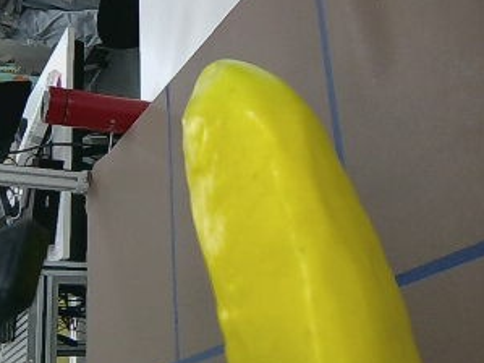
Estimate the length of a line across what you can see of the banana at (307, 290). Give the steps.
True size ≈ 4.1 cm
Opposite edges: (217, 307), (393, 275)
Size in pixels = √((393 − 217)² + (307 − 275)²) = 179 px
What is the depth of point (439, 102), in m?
0.58
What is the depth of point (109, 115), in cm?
128.3
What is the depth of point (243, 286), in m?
0.16
